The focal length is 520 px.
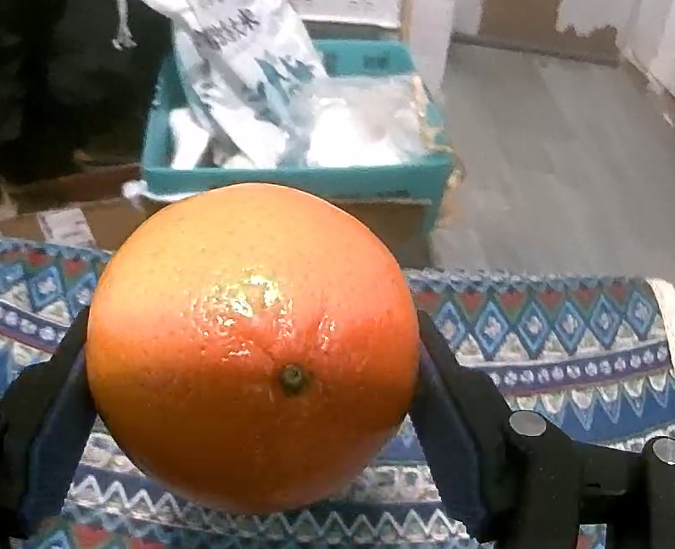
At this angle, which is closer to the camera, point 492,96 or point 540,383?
point 540,383

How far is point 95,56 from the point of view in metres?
0.59

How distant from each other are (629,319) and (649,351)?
0.04 metres

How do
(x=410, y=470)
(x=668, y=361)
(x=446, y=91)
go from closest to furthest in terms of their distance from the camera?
(x=410, y=470), (x=668, y=361), (x=446, y=91)

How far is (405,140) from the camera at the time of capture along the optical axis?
58.3 cm

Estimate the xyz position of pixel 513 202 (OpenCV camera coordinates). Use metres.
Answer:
(0.390, -0.145, 1.102)

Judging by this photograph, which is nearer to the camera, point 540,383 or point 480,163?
point 540,383

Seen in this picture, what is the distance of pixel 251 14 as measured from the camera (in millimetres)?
598

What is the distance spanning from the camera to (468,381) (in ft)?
0.30

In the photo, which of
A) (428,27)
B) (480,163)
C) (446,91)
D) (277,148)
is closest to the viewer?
(277,148)

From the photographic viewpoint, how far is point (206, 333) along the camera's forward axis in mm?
79

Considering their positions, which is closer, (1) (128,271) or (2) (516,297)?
(1) (128,271)

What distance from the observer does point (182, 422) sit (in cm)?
8.0

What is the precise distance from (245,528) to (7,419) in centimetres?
28.3

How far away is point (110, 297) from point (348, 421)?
0.154ft

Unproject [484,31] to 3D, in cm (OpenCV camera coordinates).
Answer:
(51.6, -77.6, 156.2)

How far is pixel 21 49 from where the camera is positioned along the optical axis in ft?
1.77

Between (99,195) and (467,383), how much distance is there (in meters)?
0.83

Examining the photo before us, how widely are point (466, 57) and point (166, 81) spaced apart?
1185 millimetres

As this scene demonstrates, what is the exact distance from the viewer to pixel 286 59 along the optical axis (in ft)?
2.09

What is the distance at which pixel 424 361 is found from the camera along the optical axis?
0.320 ft

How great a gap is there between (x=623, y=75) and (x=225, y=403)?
1.95m

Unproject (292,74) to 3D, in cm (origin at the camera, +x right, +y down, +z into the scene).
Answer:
(-5.3, -25.0, 62.1)
